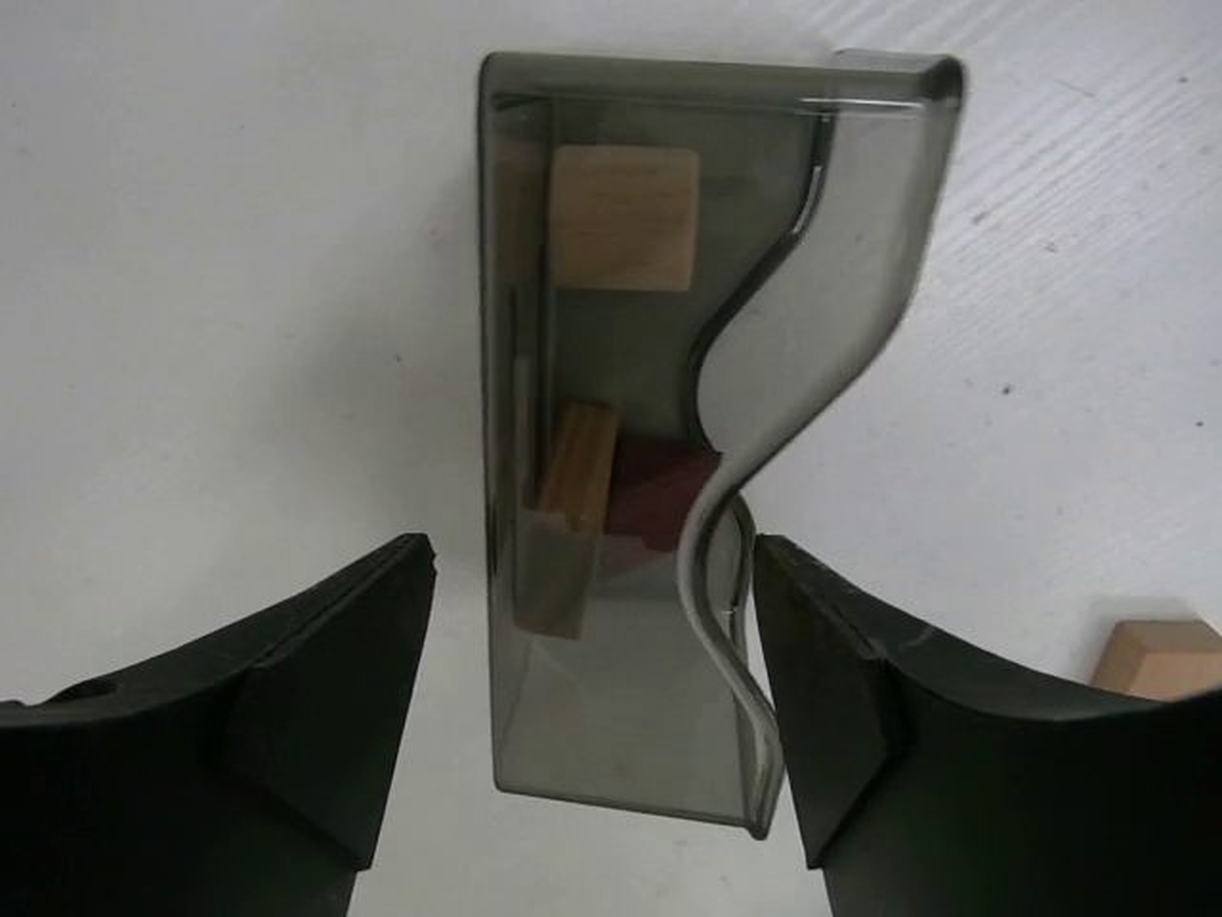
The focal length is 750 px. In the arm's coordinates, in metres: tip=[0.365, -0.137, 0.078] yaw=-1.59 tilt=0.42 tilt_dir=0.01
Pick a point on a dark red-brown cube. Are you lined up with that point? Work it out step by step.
Dark red-brown cube: pixel (663, 493)
Where the gripper would land: (593, 480)
Offset right in the image ≈ 0.017 m
Offset up in the image ≈ -0.015 m
Image right, in the arm's axes = (cos(yaw), sin(yaw)) = (cos(-1.59), sin(-1.59)) = (-0.019, -1.000)
Image up, in the arm's axes = (-sin(yaw), cos(yaw)) = (1.000, -0.019)
Move = offset right × image right + offset up × image up = 0.017 × (-0.019, -1.000) + (-0.015) × (1.000, -0.019) = (-0.015, -0.017) m
New position = tip + move = (0.365, -0.137) + (-0.015, -0.017) = (0.350, -0.154) m
Distance to move = √((-0.015)² + (-0.017)²) = 0.023 m
Lined up (within 0.02 m)? 0.023 ≥ 0.02, so no
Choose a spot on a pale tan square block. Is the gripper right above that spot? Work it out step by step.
Pale tan square block: pixel (625, 216)
Where the gripper would land: (593, 480)
Offset right in the image ≈ 0.007 m
Offset up in the image ≈ 0.058 m
Image right, in the arm's axes = (cos(yaw), sin(yaw)) = (cos(-1.59), sin(-1.59)) = (-0.019, -1.000)
Image up, in the arm's axes = (-sin(yaw), cos(yaw)) = (1.000, -0.019)
Move = offset right × image right + offset up × image up = 0.007 × (-0.019, -1.000) + 0.058 × (1.000, -0.019) = (0.058, -0.008) m
New position = tip + move = (0.365, -0.137) + (0.058, -0.008) = (0.423, -0.145) m
Distance to move = √(0.058² + (-0.008)²) = 0.059 m
Lined up (within 0.02 m)? 0.059 ≥ 0.02, so no
